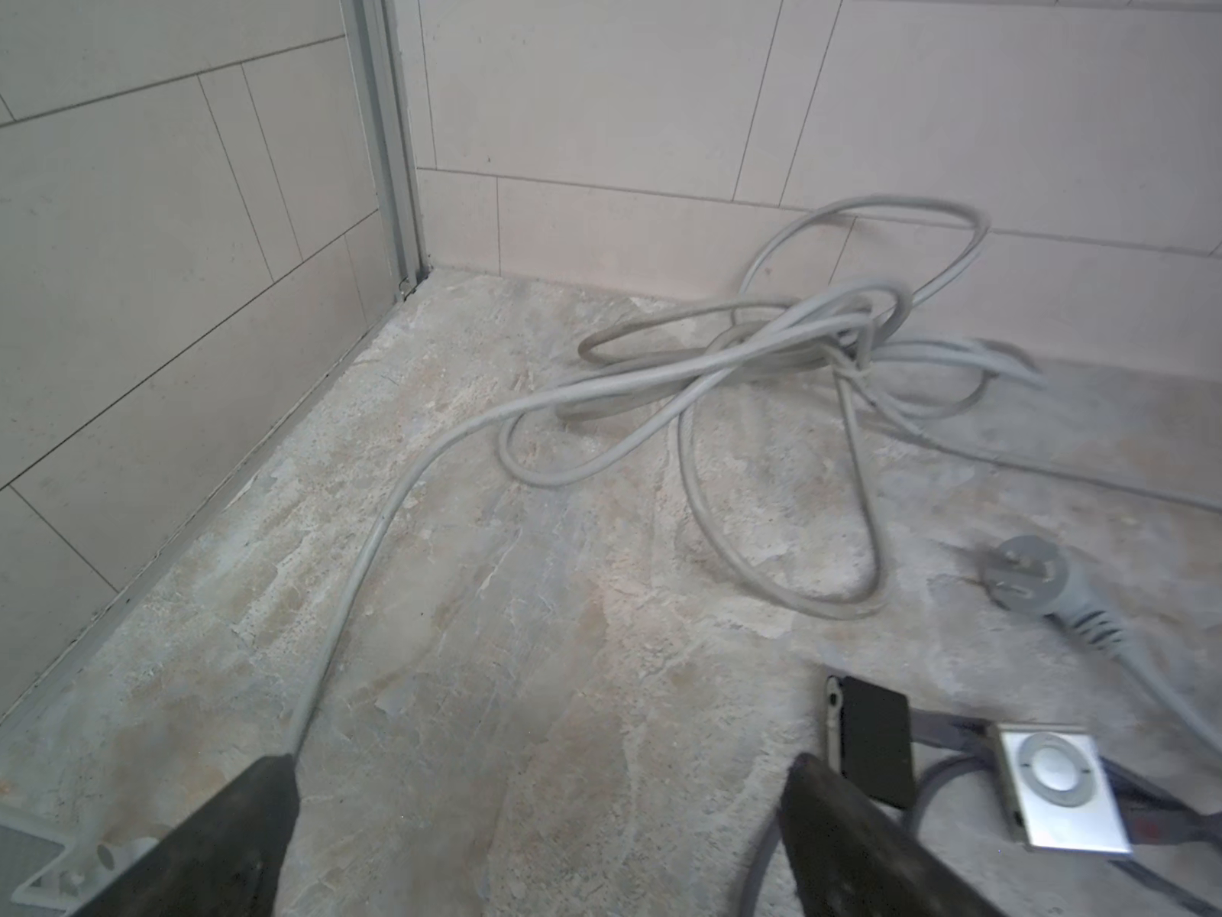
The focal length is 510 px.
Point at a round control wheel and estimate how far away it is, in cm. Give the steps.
Location: (1055, 769)
Endpoints: (1037, 795), (1076, 747)
Span in pixels = sqrt((1076 - 1037)**2 + (795 - 747)**2) = 62 px
Actual span ~ 2.2 cm
Distance from the camera = focal length * actual span / span in pixels = 510 * 2.2 / 62 = 18.1 cm
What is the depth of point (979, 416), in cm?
34.2
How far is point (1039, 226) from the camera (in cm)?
39.2
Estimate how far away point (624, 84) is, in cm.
40.5
